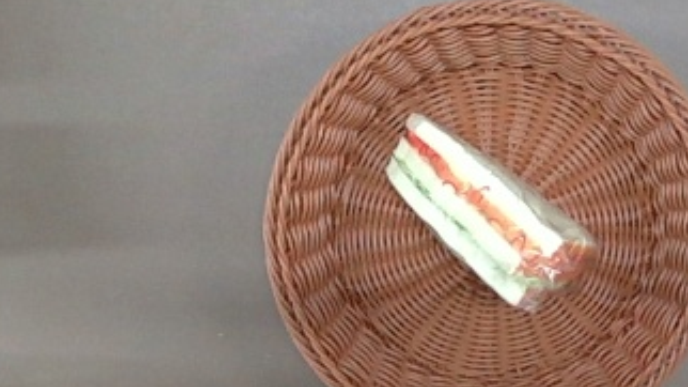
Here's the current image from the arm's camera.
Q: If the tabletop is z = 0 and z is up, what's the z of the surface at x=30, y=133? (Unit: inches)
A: 0.0 inches
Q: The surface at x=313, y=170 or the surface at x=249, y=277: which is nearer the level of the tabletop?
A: the surface at x=249, y=277
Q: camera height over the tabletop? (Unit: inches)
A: 22.9 inches
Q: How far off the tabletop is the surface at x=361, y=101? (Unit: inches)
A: 1.3 inches
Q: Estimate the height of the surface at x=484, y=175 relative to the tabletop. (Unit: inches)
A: 3.5 inches
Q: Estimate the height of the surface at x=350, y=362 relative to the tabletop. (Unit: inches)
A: 1.5 inches
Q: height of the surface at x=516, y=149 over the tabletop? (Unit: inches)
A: 0.9 inches
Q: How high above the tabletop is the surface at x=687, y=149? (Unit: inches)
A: 2.3 inches
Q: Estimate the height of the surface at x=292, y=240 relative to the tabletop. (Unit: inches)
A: 1.8 inches
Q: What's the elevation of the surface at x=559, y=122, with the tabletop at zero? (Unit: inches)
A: 0.6 inches
